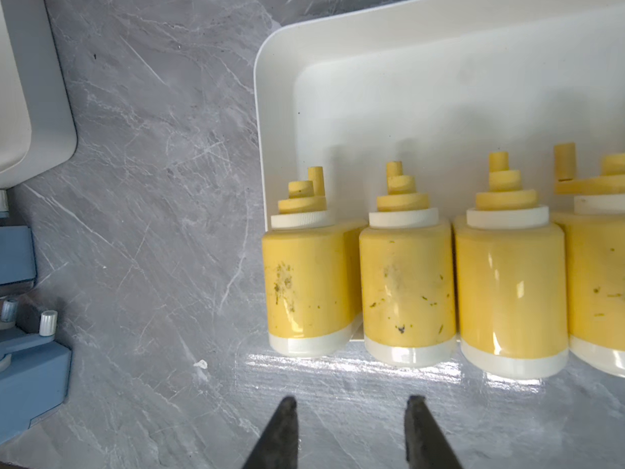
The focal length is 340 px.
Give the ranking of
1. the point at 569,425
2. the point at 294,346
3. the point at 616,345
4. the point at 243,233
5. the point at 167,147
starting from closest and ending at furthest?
the point at 616,345, the point at 294,346, the point at 569,425, the point at 243,233, the point at 167,147

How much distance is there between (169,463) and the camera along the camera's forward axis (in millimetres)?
339

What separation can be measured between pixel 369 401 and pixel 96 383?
10.80 inches

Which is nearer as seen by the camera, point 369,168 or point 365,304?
point 365,304

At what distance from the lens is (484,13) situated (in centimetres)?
18.7

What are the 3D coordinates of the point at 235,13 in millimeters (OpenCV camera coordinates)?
(-59, -164, 273)

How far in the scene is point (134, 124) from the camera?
1.058 ft

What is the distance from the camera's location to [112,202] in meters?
0.339

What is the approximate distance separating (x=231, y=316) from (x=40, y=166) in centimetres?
23.1

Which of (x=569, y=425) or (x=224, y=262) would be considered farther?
(x=224, y=262)

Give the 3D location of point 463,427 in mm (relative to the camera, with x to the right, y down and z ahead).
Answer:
(106, 126, 232)

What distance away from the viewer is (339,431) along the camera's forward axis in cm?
26.9

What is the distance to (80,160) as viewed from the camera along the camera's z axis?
351 millimetres

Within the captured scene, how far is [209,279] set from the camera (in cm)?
30.4

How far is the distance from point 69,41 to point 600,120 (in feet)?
1.454

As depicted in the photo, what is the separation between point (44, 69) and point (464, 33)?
0.367 m

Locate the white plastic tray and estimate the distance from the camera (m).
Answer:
(455,44), 0.209 m

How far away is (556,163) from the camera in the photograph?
17.7cm
